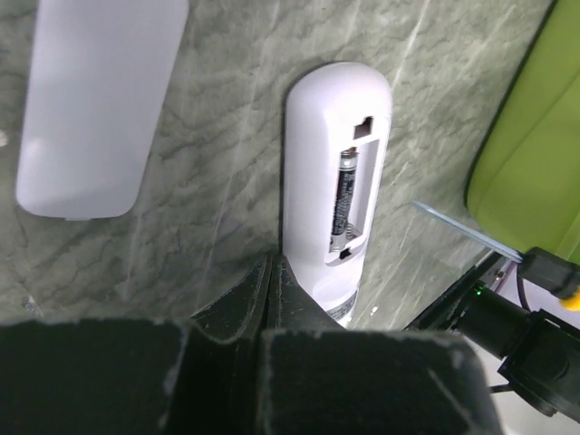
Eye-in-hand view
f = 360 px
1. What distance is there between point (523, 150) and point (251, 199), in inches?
About 7.7 in
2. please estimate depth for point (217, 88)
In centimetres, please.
About 10.3 cm
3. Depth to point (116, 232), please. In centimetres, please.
About 10.3 cm
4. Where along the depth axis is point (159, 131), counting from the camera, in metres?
About 0.098 m
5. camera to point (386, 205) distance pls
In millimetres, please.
About 203 mm
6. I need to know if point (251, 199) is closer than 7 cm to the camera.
No
